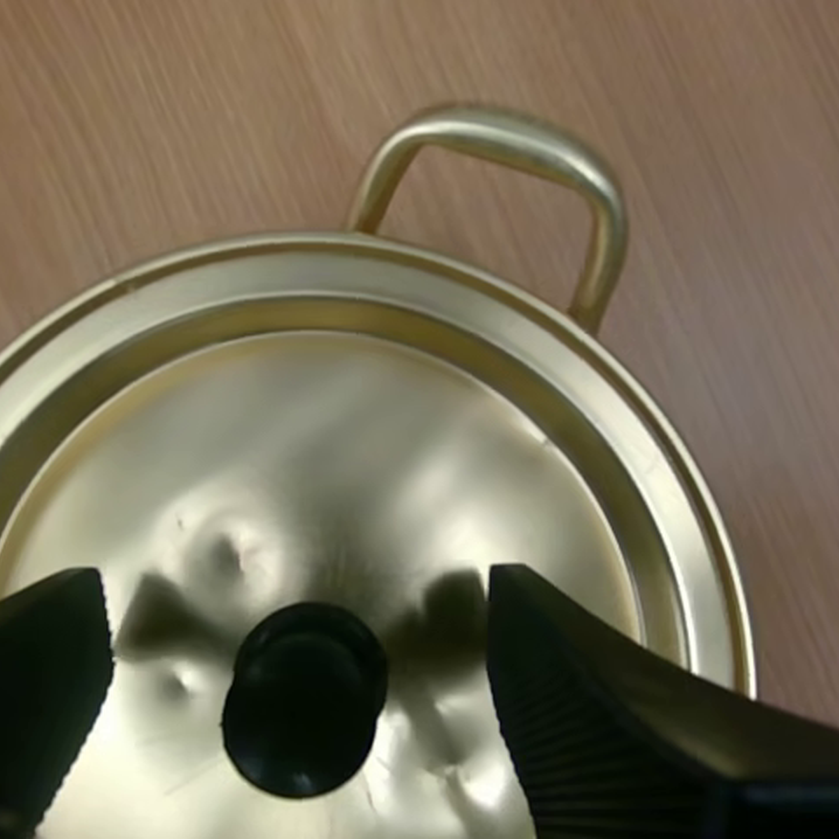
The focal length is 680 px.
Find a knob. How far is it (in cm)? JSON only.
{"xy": [306, 694], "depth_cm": 10.5}
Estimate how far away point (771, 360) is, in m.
0.21
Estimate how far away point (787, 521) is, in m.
0.20
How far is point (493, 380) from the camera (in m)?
0.15
